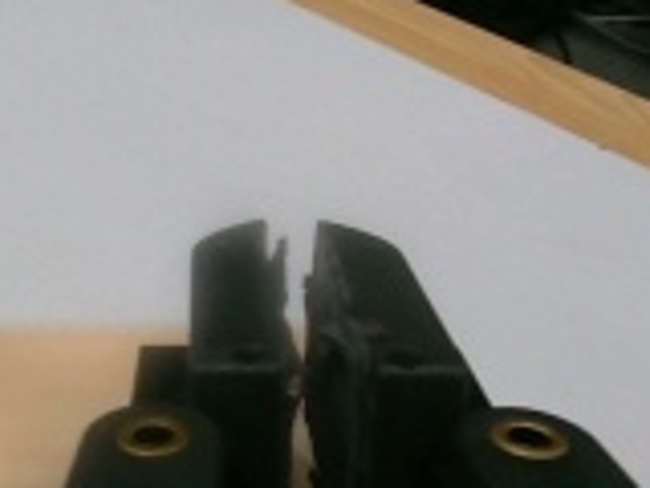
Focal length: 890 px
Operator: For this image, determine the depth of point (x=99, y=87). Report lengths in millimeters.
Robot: 402 mm
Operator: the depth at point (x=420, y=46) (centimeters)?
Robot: 51.6 cm
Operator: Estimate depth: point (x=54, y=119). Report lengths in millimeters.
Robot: 376 mm
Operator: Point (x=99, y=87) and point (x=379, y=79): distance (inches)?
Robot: 5.3 in
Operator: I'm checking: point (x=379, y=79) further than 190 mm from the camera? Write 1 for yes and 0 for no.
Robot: 1
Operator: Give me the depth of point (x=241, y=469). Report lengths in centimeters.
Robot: 7.6 cm
